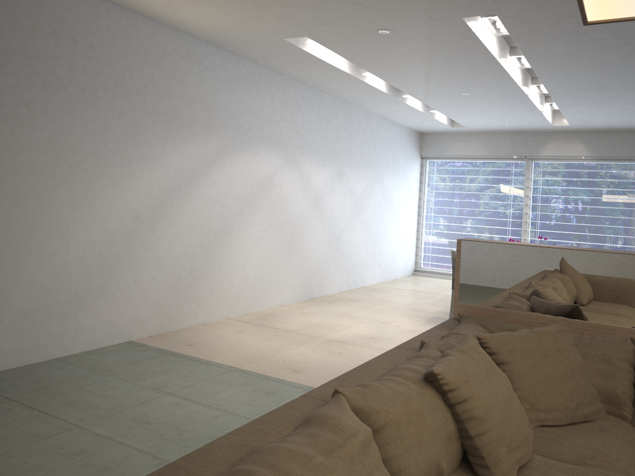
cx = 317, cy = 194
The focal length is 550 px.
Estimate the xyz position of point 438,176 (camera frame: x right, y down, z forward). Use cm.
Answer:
(214, -33, 966)

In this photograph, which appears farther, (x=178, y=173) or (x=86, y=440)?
(x=178, y=173)

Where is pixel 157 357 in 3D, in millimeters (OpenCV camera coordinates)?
(-1125, 1141, 3848)

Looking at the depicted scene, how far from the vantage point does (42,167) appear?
3.55 meters

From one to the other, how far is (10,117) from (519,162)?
7.67m

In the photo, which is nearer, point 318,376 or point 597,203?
point 318,376

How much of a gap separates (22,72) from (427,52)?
122 inches

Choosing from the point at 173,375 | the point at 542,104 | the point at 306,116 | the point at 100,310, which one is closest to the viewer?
the point at 173,375

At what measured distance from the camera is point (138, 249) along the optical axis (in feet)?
14.0

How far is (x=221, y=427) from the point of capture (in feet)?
8.96

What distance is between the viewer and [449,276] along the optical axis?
369 inches

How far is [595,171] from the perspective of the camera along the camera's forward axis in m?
8.43

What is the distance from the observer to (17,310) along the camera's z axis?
3.44 meters

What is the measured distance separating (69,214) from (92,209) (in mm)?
183

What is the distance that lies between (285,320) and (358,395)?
395cm

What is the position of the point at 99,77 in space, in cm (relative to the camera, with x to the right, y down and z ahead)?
(-155, -83, 389)

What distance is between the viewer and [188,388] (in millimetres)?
3266

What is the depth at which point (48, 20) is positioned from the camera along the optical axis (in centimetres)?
354

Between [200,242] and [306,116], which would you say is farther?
[306,116]

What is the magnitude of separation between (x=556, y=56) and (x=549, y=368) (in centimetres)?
333

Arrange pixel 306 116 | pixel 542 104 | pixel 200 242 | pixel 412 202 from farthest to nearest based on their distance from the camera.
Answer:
pixel 412 202
pixel 542 104
pixel 306 116
pixel 200 242

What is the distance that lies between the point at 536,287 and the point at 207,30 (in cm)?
323

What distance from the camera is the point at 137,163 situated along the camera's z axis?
422 cm
